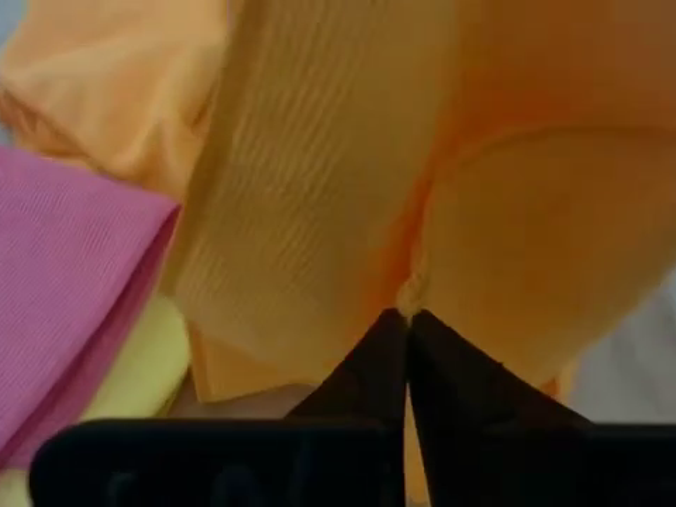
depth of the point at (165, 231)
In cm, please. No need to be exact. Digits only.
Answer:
23
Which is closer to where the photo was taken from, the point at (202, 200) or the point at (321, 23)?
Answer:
point at (321, 23)
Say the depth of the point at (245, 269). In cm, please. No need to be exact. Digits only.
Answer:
12
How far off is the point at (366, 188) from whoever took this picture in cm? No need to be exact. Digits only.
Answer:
11
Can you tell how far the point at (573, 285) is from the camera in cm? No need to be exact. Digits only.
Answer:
12
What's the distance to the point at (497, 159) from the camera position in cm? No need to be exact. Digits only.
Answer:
11
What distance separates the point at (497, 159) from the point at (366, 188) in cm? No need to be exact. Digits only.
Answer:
3
